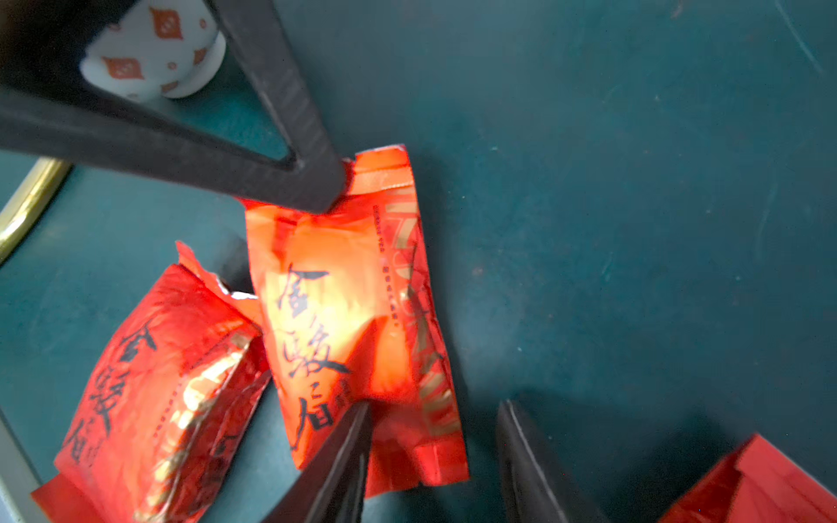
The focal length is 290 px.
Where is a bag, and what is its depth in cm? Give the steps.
Pixel: (338, 267)
Endpoints: (265, 345), (434, 312)
Apparent size = sqrt((434 - 265)**2 + (345 - 312)**2) = 172 px
Physical size ~ 5.2 cm
Depth = focal length * physical size / apparent size = 290 * 5.2 / 172 = 8.8 cm
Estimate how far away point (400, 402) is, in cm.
9.0
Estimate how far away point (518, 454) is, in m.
0.072
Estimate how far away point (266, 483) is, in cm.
11.1
